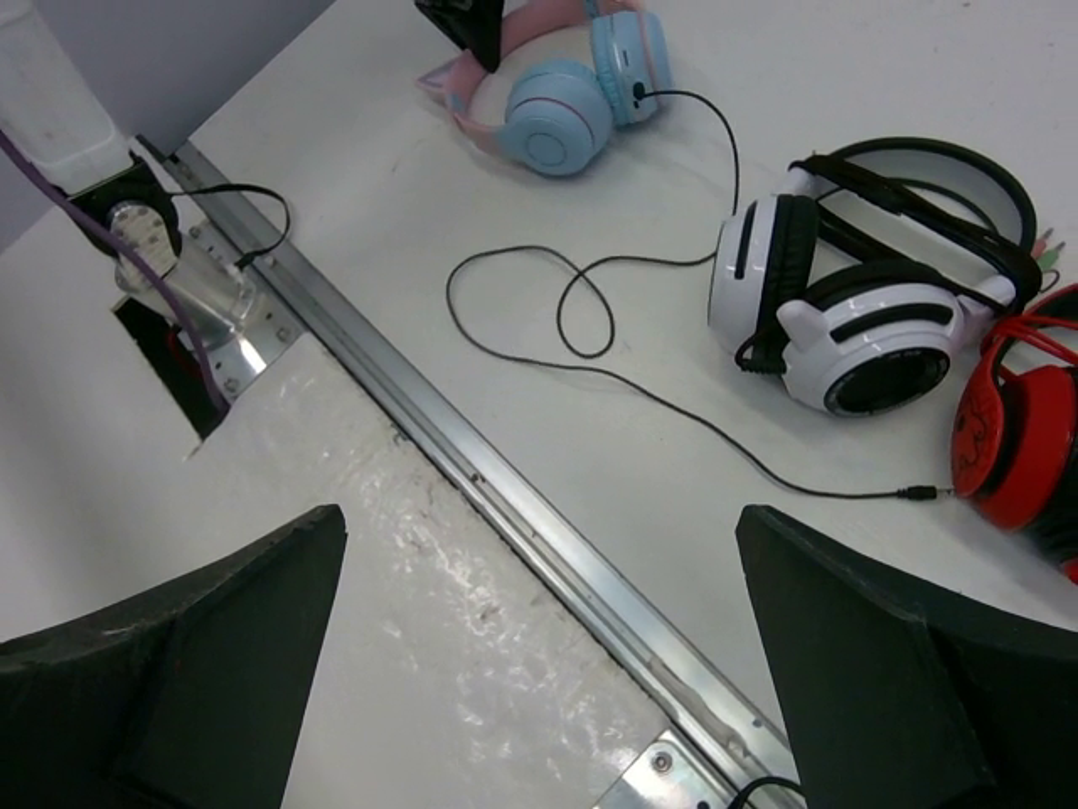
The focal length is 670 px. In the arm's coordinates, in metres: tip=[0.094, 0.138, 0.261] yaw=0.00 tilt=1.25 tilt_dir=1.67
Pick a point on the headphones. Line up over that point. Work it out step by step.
Headphones: at (859, 341)
Going straight down, the gripper lands at: (676, 620)
Gap right in the image ≈ 0.112 m
Gap up in the image ≈ 0.123 m
Image right, in the arm's axes = (cos(yaw), sin(yaw)) = (cos(0.00), sin(0.00)) = (1.000, 0.000)
Image up, in the arm's axes = (-sin(yaw), cos(yaw)) = (0.000, 1.000)
Move = gap right × image right + gap up × image up = 0.112 × (1.000, 0.000) + 0.123 × (0.000, 1.000) = (0.112, 0.123) m
New position = tip + move = (0.094, 0.138) + (0.112, 0.123) = (0.206, 0.261) m
Length of the move = √(0.112² + 0.123²) = 0.166 m
Lined up before moving (within 0.02 m)? 0.166 ≥ 0.02, so no
